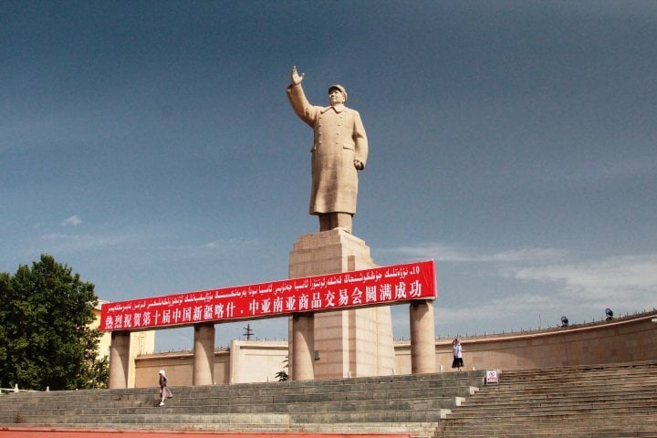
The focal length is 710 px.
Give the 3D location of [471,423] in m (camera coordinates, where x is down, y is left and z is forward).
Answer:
(4.41, -3.08, 15.35)

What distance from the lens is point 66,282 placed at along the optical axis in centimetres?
3884

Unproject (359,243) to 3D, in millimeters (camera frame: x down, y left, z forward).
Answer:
(947, -1197, 27906)

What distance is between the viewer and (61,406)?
23.9m

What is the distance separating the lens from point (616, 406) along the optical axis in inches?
583

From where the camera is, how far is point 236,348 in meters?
37.8

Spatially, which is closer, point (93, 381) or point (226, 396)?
point (226, 396)

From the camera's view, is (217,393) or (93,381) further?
(93,381)

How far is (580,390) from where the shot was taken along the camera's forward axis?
52.9 feet

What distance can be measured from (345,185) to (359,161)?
1242 mm

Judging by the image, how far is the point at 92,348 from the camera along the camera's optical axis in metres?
38.7

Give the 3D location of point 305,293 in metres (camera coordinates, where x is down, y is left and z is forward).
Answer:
(2.52, 0.79, 24.09)

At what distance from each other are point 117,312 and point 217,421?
10.9 m

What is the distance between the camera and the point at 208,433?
1602 cm

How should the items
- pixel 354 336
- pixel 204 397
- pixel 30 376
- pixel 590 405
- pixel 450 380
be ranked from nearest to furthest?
1. pixel 590 405
2. pixel 450 380
3. pixel 204 397
4. pixel 354 336
5. pixel 30 376

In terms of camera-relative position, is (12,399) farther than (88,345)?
No

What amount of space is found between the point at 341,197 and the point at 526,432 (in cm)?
1481

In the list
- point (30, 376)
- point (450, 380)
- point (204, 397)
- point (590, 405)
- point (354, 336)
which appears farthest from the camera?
point (30, 376)

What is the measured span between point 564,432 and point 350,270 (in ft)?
44.7

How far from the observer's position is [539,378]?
57.7 ft

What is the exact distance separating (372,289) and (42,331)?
21878 millimetres

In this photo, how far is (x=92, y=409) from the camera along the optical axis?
22812mm

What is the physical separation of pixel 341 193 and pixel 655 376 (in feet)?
46.5
